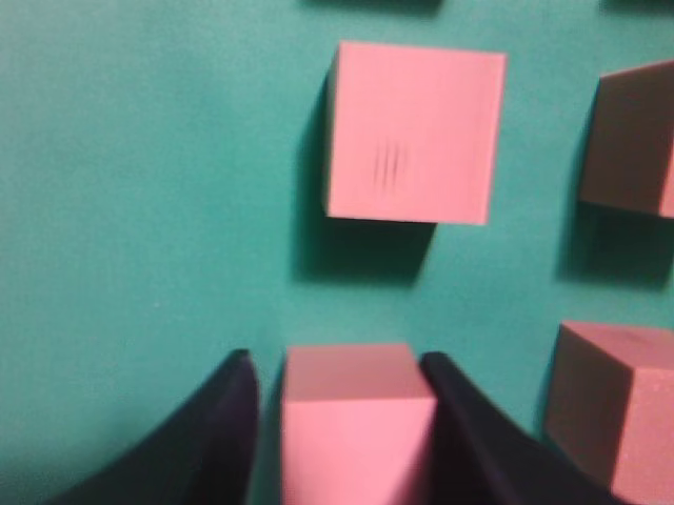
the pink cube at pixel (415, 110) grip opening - 3.0 centimeters.
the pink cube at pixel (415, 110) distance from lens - 9.2 centimeters.
